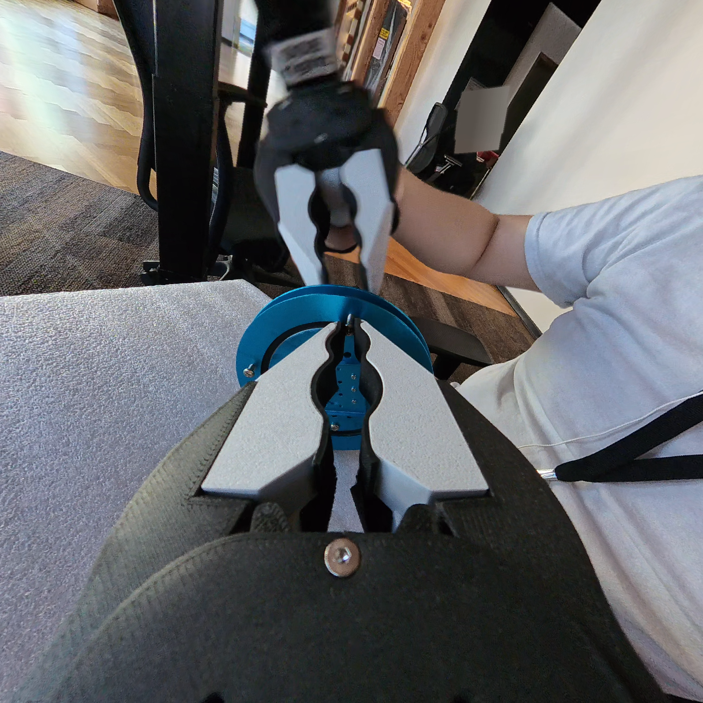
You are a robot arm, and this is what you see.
need distance the surface at [460, 439] to the surface at [528, 317]
(1) 2989 mm
(2) 1497 mm
(3) 376 mm
(4) 750 mm
1
distance camera the surface at [283, 412]
(1) 124 mm
(2) 184 mm
(3) 84 mm
3
Which one is less deep in the scene, the surface at [293, 171] or the surface at [528, 317]?
(1) the surface at [293, 171]
(2) the surface at [528, 317]
1
From where the camera stands, is the surface at [577, 55] or the surface at [460, 439] closer?
(1) the surface at [577, 55]
(2) the surface at [460, 439]
2
How far does the surface at [380, 186] lie from the point of view of this shot?
(1) 177 mm
(2) 93 mm
1
What's the z-distance of the surface at [35, 510] from the camera?
(1) 138 mm
(2) 94 mm
(3) 202 mm
(4) 64 mm
1
